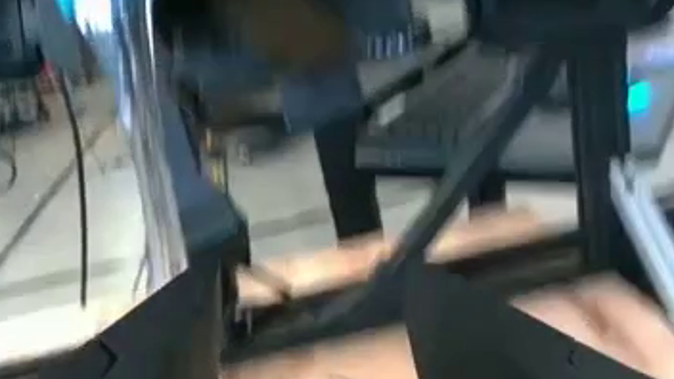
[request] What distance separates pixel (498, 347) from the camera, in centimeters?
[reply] approx. 7.7 cm
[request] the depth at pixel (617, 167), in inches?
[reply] approx. 21.2 in
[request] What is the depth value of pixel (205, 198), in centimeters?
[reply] approx. 50.5 cm
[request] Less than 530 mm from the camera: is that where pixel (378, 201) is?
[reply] no
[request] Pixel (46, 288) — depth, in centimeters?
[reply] approx. 258.7 cm
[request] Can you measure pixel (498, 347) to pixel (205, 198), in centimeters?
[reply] approx. 44.7 cm
